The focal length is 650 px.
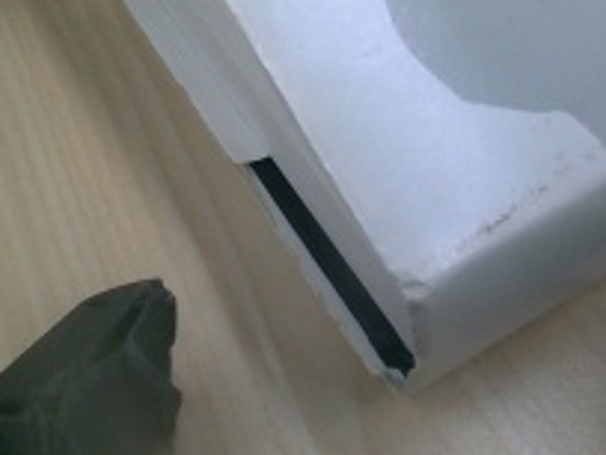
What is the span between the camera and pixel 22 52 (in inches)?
6.07

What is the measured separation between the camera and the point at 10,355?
11.2 cm

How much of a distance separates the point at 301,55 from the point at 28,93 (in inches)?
3.47

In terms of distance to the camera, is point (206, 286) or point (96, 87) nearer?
point (206, 286)

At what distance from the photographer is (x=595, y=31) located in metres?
0.081

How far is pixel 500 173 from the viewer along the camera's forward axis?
0.241 feet

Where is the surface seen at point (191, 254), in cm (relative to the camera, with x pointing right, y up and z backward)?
(-2.0, -0.5, -12.0)

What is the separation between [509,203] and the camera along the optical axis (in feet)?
0.235

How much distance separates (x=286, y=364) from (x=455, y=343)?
35 mm

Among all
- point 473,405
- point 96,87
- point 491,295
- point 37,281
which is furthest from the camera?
point 96,87

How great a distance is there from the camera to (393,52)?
0.266ft

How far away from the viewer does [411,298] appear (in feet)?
0.225

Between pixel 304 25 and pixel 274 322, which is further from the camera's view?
pixel 274 322

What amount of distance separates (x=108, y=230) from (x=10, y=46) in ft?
0.196

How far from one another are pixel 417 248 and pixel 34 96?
4.22 inches

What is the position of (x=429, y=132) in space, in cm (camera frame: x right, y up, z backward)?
(1.5, 1.1, -7.6)

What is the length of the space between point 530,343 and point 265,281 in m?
0.047

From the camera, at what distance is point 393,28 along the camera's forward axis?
82mm

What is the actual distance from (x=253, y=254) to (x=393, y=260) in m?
0.053

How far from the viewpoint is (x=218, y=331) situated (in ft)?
0.364

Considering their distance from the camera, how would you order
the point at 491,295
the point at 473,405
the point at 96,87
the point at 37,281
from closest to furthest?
the point at 491,295, the point at 473,405, the point at 37,281, the point at 96,87

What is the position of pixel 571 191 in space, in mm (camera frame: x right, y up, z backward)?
(31, 4, -73)
